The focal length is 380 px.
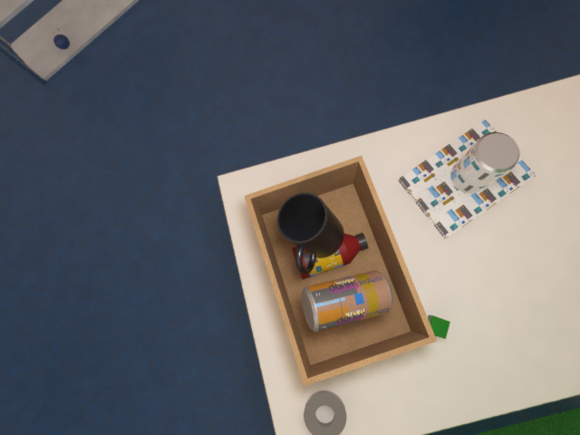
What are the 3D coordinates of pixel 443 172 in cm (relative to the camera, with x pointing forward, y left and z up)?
(69.8, -28.3, 8.3)

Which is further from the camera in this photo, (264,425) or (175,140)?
(175,140)

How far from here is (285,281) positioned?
0.69 meters

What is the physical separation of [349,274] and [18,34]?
1819 mm

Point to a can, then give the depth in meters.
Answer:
(485, 162), 0.572 meters

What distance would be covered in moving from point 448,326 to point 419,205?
218mm

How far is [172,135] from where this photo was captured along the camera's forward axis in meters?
1.46

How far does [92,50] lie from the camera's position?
5.180ft

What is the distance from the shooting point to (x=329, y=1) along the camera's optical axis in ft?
5.02

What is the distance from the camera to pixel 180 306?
1314 mm

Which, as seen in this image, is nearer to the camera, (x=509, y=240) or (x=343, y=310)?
(x=343, y=310)

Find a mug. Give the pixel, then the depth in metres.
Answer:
(305,224), 0.655 metres

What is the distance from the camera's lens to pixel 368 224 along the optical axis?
0.70 m

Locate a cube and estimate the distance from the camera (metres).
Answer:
(439,326), 0.627 metres

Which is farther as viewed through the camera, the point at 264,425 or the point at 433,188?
the point at 264,425

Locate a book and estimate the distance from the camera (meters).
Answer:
[444,194], 0.689 meters

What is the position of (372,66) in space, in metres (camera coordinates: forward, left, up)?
(1.449, -0.314, 0.577)

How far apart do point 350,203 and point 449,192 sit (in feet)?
0.59

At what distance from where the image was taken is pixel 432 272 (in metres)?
0.68

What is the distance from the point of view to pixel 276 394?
0.65 metres

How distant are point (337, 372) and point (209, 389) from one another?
85.2cm
